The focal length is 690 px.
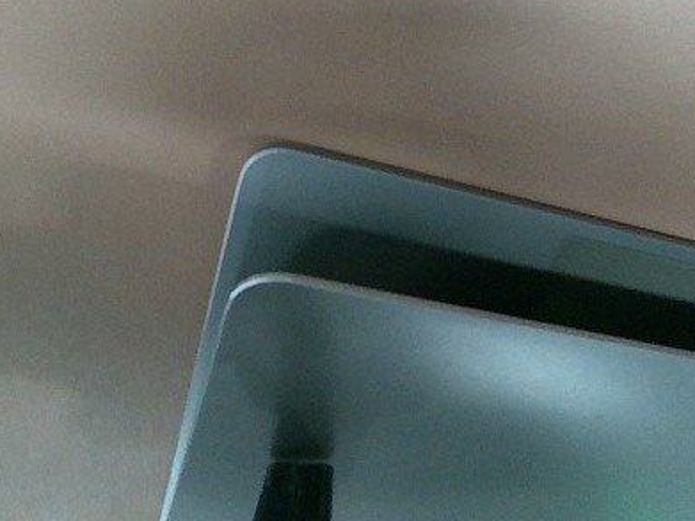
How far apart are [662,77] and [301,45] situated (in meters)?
0.09

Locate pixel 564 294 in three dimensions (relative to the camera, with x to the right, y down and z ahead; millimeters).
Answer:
(60, 9, 191)

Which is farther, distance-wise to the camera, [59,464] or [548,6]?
[59,464]

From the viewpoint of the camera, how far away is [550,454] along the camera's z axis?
0.18m

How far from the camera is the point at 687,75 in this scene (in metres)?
0.17

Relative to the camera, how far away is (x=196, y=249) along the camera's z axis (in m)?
0.18

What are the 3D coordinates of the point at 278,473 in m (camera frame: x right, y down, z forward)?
(-0.016, 0.048, 0.155)

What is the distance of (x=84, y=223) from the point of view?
0.17 metres

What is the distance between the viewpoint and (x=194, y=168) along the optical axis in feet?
0.55

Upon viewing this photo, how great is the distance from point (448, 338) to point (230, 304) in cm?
4.9

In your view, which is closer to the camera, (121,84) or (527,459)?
(121,84)

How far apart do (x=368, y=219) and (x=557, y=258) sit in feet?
0.17

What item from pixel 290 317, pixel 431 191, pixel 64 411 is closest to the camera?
pixel 290 317

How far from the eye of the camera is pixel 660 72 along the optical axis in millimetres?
167

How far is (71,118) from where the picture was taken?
0.16 metres

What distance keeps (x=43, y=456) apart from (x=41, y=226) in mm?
79

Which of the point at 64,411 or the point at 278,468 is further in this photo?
the point at 64,411

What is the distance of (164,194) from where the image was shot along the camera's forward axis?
17.0 centimetres

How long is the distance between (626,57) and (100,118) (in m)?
0.13

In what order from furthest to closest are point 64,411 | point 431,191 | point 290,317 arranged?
point 64,411
point 431,191
point 290,317

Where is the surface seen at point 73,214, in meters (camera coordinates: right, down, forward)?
(-0.068, -0.012, 0.171)

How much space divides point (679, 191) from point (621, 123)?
0.093 feet

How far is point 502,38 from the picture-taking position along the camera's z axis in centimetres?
15.9
